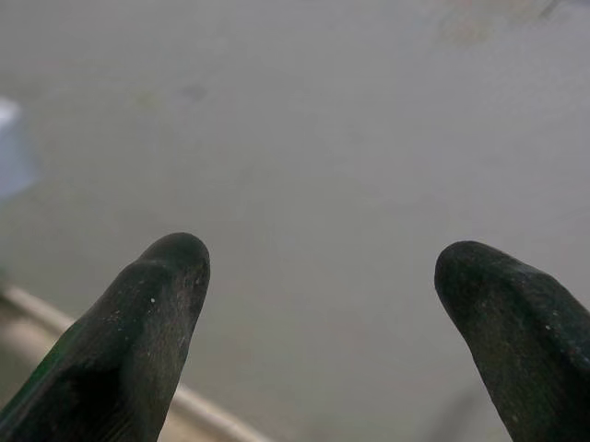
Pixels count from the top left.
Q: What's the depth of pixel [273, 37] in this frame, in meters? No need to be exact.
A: 0.34
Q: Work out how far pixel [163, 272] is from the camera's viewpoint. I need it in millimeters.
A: 75
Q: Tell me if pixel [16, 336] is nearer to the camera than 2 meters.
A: Yes.
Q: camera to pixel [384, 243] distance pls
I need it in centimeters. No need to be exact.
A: 39
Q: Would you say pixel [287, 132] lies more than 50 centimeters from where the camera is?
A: No.
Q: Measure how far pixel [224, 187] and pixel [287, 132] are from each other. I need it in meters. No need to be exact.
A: 0.11
